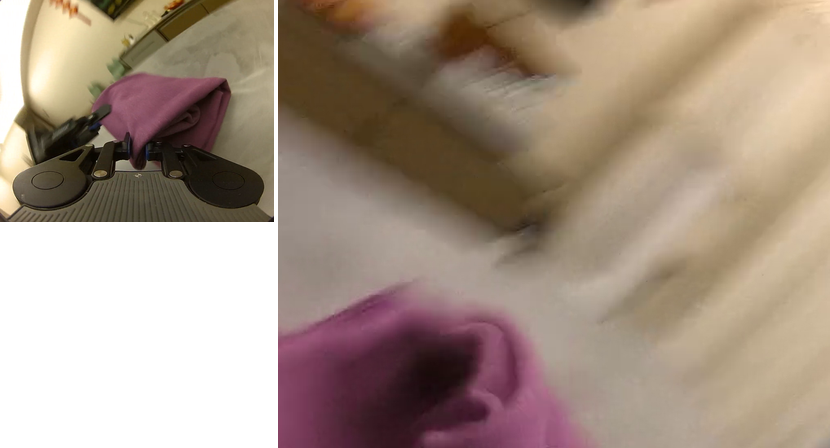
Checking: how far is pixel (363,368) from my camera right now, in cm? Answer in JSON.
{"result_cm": 15}
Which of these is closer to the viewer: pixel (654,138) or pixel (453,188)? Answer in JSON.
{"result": "pixel (453,188)"}
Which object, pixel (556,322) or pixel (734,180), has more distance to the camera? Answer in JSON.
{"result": "pixel (734,180)"}
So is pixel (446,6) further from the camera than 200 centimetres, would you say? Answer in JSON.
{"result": false}
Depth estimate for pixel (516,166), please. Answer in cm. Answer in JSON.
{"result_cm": 164}
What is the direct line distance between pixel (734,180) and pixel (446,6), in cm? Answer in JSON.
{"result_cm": 107}
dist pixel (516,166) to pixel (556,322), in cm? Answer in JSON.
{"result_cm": 115}
